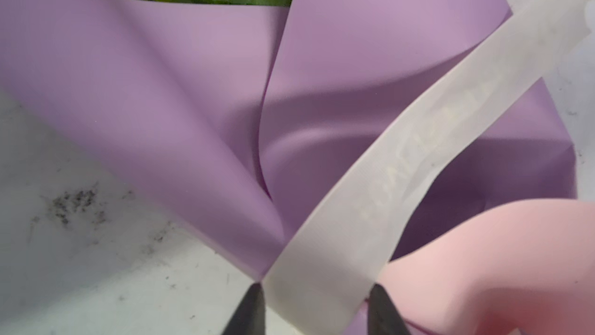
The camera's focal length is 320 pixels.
Question: To get the cream gold-lettered ribbon near x=513, y=52 more centred, should the arm rotate the camera a bit left?
Answer: no

Question: If I tell a helper to swap the cream gold-lettered ribbon near x=513, y=52 with the bouquet near x=338, y=123, in which direction would they carry the bouquet near x=338, y=123 across the image, left or right?
Answer: right

